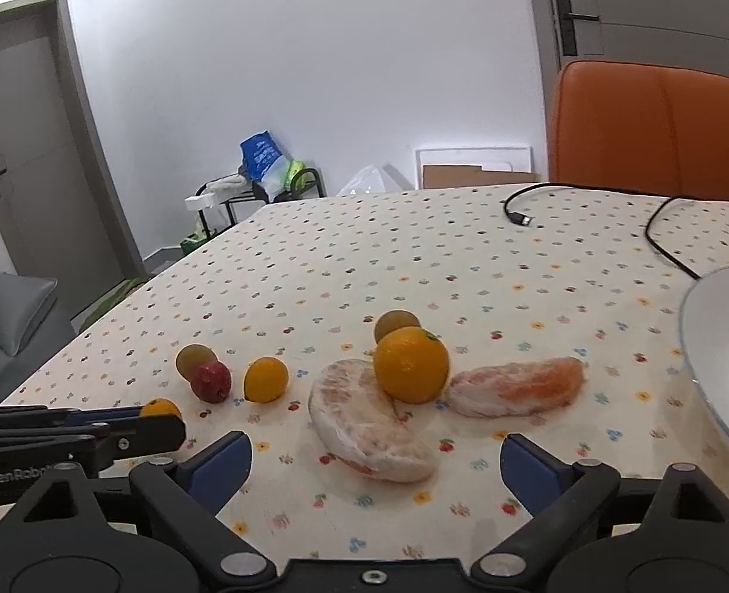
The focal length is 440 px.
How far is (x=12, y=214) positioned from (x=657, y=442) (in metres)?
2.746

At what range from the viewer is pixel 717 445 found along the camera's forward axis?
148 mm

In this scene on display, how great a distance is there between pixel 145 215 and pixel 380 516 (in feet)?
9.515

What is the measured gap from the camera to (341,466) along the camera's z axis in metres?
0.194

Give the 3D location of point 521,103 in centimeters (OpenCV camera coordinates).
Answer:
(57.5, -72.7, 146.0)

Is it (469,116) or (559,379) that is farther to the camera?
(469,116)

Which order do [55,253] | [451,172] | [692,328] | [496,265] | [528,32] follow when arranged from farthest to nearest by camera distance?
1. [55,253]
2. [451,172]
3. [528,32]
4. [496,265]
5. [692,328]

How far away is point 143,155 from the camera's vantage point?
2372mm

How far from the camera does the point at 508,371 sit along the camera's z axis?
19.7 centimetres

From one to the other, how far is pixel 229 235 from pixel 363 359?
343 mm

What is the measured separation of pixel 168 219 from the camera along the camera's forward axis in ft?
8.359

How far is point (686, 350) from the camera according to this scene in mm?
156

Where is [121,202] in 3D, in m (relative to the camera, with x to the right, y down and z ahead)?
(-1.548, -0.624, 2.481)

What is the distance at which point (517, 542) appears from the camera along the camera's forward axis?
0.058 metres

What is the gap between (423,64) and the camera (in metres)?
1.538

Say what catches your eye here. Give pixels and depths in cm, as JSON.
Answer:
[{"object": "chair", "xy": [668, 137], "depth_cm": 50.8}, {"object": "table", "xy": [421, 249], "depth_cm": 38.2}]

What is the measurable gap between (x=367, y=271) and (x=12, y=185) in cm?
253.0

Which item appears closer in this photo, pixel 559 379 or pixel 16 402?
pixel 559 379
